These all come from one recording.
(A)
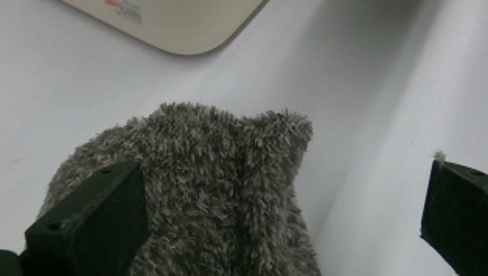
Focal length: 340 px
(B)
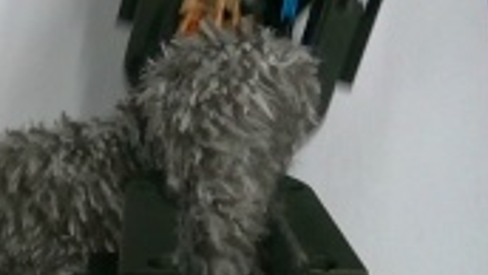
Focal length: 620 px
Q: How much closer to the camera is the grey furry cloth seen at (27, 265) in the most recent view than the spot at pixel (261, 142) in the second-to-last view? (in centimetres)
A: 5.6 cm
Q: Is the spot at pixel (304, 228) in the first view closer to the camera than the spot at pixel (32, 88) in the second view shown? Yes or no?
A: Yes
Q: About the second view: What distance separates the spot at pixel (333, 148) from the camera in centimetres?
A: 20.8 cm
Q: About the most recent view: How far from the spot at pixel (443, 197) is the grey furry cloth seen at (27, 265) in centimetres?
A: 15.8 cm
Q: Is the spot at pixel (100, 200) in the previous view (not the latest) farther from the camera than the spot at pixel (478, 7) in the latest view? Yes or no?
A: No
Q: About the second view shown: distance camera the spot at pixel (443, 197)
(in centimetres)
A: 20.9 cm
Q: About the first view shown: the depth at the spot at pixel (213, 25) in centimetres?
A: 19.6 cm
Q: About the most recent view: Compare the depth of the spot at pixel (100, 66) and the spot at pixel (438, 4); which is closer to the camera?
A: The spot at pixel (100, 66)
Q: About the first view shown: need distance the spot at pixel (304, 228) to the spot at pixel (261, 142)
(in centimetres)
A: 4.7 cm
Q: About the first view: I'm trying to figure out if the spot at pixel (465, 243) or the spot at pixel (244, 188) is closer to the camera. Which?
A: The spot at pixel (465, 243)
